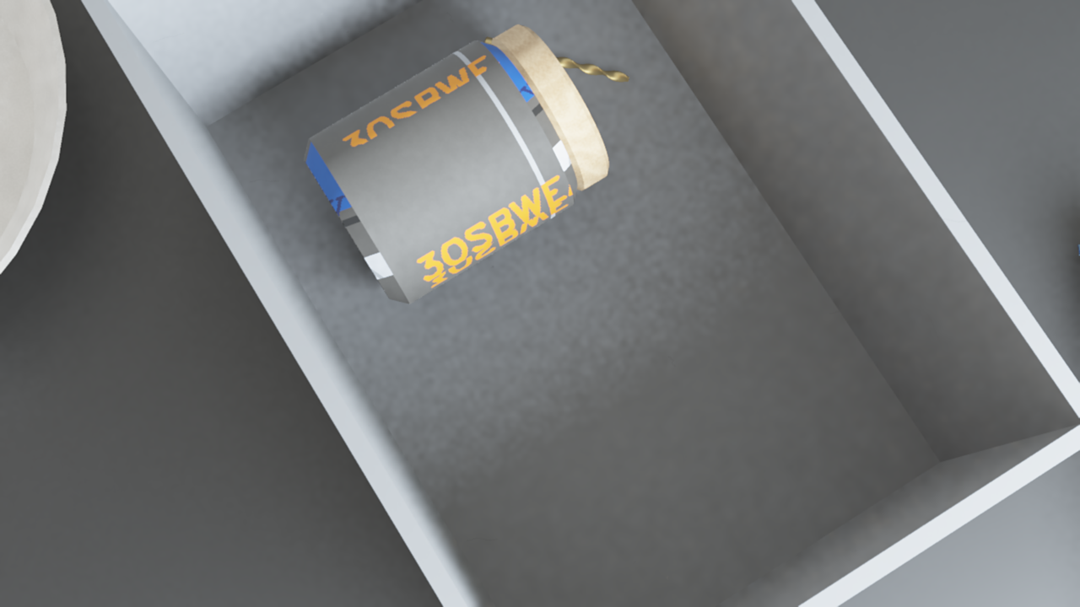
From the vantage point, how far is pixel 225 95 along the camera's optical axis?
24.58 inches

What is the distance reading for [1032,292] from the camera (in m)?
0.63

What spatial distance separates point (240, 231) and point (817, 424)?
271mm

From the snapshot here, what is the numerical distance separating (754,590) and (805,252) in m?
0.15

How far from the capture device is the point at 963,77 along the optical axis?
0.65 meters

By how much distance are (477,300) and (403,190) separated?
85 millimetres

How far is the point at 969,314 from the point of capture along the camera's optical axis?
48.7cm

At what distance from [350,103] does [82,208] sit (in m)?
0.12

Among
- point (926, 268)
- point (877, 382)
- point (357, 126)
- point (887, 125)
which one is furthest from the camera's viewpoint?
point (877, 382)

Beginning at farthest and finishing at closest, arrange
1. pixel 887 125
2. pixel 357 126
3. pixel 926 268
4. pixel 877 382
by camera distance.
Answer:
pixel 877 382 > pixel 357 126 > pixel 926 268 > pixel 887 125

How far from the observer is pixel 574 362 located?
24.53 inches

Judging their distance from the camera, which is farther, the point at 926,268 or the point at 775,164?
the point at 775,164

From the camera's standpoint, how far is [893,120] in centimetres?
46.8

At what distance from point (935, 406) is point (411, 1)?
0.28 metres

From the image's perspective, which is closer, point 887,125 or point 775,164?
point 887,125

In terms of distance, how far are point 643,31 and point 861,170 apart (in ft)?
0.57

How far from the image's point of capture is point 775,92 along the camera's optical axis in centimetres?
54.1

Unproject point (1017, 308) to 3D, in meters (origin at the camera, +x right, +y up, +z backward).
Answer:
(0.147, -0.001, -0.457)

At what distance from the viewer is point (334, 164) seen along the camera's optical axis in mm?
562

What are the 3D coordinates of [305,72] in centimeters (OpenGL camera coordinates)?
(-10.3, 10.1, -64.7)

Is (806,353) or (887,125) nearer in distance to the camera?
(887,125)

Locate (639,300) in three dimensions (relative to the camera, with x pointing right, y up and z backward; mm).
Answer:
(42, 1, -628)

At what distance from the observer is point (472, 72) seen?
0.57 metres
